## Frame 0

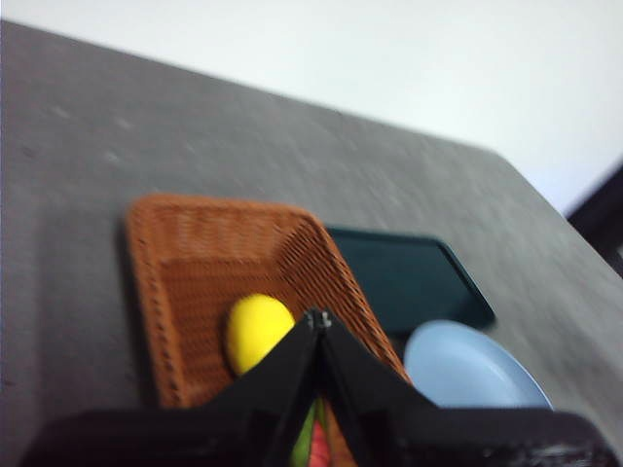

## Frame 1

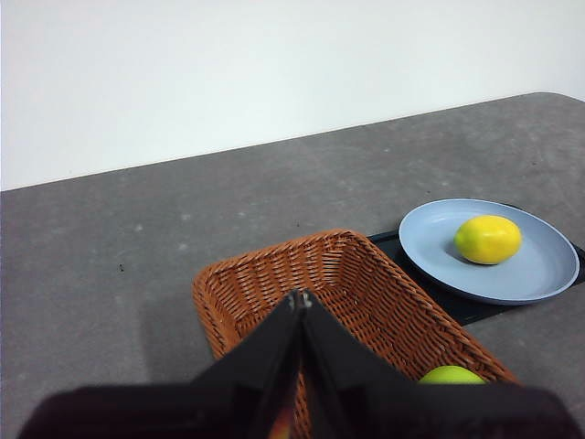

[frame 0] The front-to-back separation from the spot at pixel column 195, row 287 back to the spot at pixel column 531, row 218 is 55.8 centimeters.
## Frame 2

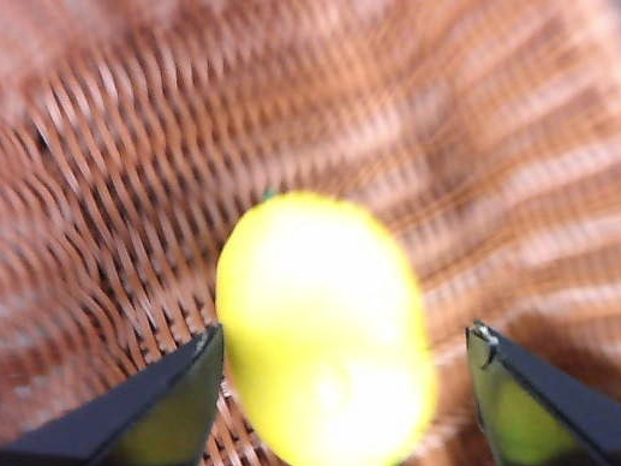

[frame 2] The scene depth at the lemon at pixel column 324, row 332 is 13.3 centimeters.
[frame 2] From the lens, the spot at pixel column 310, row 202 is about 14.7 centimeters away.
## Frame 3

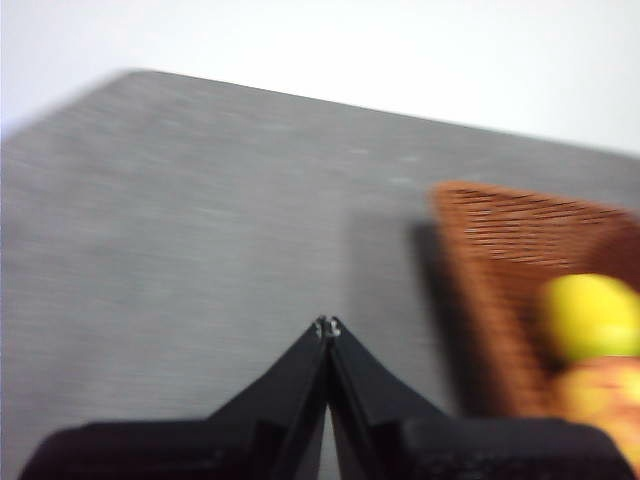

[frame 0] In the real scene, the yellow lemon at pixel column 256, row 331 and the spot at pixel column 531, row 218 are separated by 80.8 centimeters, point to point.
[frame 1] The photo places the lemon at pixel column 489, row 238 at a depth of 47.9 centimeters.
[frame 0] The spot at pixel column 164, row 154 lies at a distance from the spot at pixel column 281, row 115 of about 27.8 centimeters.
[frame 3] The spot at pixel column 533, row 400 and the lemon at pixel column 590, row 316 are 9.2 centimeters apart.
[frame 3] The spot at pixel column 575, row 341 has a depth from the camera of 26.9 centimeters.
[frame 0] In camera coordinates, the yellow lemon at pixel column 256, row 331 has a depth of 33.1 centimeters.
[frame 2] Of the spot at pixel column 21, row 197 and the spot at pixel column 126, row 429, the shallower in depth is the spot at pixel column 126, row 429.
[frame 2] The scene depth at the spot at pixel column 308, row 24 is 19.8 centimeters.
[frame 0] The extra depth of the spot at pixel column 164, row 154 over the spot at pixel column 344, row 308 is 12.0 centimeters.
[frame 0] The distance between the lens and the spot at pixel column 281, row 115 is 75.6 centimeters.
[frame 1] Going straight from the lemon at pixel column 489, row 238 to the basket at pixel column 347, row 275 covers 16.9 centimeters.
